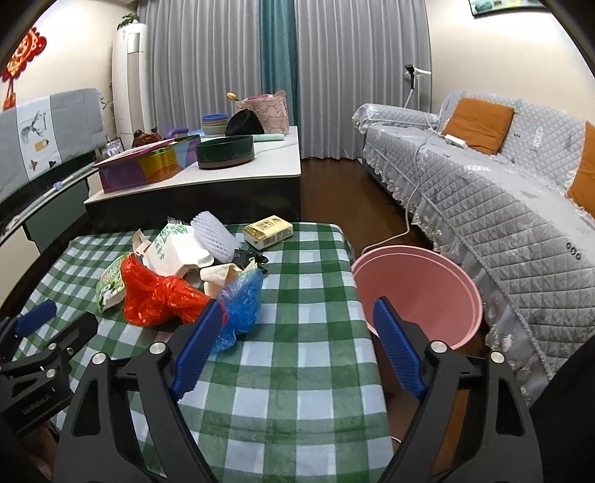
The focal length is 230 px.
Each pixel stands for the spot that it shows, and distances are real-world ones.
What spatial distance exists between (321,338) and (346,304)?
0.193ft

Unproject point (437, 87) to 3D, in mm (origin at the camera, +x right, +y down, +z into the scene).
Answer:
(1376, -1534, 1531)

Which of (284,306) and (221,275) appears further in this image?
(284,306)

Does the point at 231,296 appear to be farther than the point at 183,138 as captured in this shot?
No

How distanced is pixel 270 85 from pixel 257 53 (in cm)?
37.7

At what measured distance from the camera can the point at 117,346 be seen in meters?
0.21

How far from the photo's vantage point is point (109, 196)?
1.340ft

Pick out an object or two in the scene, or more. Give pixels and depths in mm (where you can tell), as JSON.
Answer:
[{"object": "grey quilted sofa", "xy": [502, 200]}, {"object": "pink bucket", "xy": [438, 282], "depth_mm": 401}]

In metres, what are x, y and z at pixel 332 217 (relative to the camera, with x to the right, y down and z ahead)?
(0.179, -0.131, 1.143)

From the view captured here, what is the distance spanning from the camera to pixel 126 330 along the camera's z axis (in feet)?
0.75

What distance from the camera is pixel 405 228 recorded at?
40.44 inches

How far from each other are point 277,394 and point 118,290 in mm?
264

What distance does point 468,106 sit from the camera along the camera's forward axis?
0.97 meters

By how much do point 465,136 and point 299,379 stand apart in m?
1.50

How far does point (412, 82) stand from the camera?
152.0cm

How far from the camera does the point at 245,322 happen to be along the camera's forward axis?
22.4 centimetres

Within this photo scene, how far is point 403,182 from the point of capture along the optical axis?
39.41 inches

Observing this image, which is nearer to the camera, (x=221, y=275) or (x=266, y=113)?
(x=221, y=275)
